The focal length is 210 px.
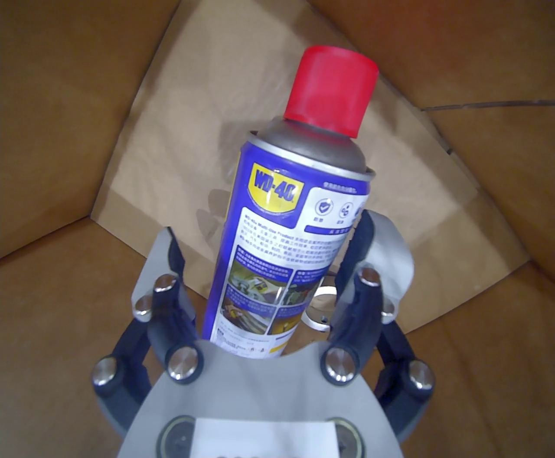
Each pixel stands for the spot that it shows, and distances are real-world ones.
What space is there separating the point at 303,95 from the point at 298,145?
21 mm

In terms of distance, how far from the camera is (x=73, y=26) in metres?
0.071

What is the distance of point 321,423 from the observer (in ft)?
0.153

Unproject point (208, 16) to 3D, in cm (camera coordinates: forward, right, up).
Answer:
(10.5, -3.5, 11.2)

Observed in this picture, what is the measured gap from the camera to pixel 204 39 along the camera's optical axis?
11.1 centimetres

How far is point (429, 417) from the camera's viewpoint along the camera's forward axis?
128mm

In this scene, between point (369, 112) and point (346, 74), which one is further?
point (369, 112)

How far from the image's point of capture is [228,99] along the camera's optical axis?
12.3 cm

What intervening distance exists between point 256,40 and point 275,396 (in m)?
0.156

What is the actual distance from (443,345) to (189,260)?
0.221 m

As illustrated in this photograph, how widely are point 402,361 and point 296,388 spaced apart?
4.3 centimetres

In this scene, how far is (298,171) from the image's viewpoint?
2.92 inches

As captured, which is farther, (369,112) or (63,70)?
(369,112)

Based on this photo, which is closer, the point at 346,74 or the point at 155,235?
the point at 346,74

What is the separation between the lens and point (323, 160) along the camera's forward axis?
0.075 meters

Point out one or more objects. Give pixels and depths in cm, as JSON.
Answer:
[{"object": "red cap", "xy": [332, 91], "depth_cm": 7.4}]

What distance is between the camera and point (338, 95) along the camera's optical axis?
0.074 metres

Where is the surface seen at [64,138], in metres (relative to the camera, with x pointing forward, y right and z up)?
(0.104, -0.112, 0.045)
